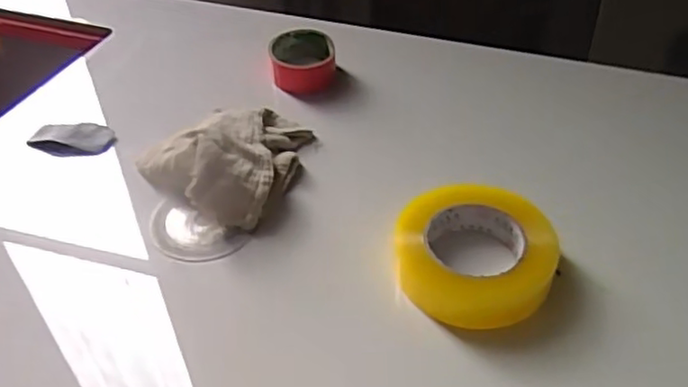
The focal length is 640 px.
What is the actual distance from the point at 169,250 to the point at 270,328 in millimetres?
2108

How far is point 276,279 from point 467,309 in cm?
196.1

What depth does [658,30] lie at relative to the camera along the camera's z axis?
3.459 feet

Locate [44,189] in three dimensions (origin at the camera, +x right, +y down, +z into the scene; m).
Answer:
(-1.208, -0.016, 2.588)

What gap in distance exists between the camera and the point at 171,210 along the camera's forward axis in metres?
0.623

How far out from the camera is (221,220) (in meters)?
0.572

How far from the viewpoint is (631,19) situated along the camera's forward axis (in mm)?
1064

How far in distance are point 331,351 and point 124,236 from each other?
3.123ft

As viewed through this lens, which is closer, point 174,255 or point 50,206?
point 174,255

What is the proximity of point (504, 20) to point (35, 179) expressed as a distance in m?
2.038

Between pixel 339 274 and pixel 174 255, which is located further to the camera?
pixel 339 274

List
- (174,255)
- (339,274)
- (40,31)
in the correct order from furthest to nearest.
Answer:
(339,274)
(40,31)
(174,255)

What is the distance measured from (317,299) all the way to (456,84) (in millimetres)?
1597

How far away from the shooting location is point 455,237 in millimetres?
560

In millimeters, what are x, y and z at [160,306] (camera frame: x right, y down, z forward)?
(-803, 495, 2810)

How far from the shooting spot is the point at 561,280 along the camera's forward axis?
0.525 metres

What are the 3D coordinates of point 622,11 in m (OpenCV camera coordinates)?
(0.464, -0.303, 1.068)

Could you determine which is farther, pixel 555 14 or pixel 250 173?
pixel 555 14

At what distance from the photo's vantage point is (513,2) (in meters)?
1.262

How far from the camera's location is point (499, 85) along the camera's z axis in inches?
31.39

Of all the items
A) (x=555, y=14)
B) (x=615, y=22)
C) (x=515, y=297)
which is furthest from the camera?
(x=555, y=14)

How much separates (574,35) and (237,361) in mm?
2029

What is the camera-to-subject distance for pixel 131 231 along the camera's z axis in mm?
2571
